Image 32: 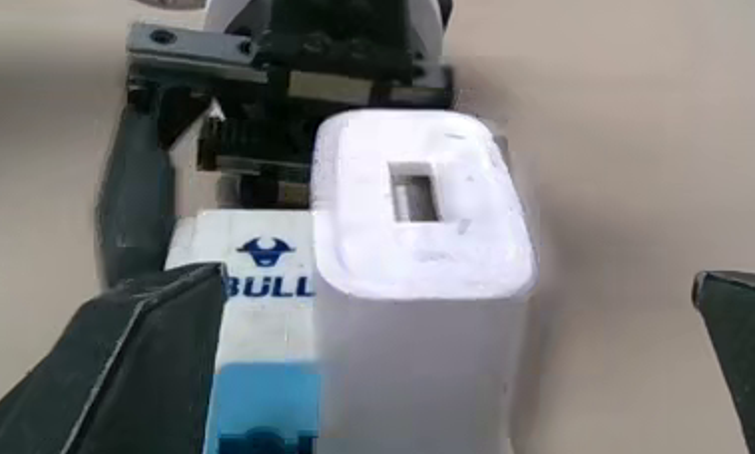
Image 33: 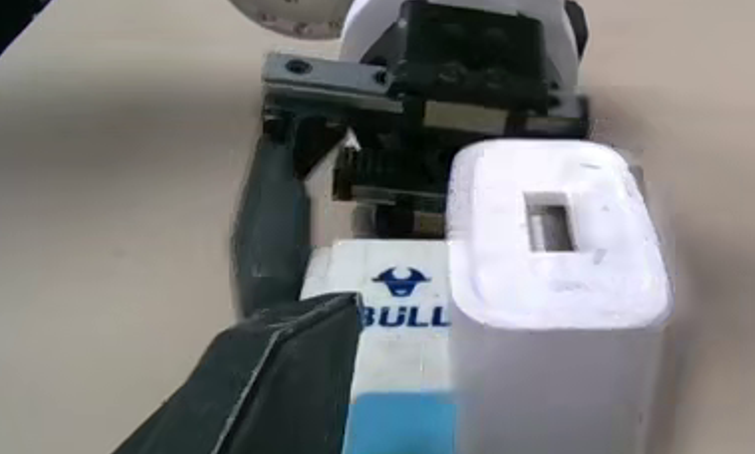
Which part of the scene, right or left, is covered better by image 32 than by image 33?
right
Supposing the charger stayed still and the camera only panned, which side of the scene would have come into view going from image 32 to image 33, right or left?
left
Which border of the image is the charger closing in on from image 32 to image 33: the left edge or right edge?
right edge
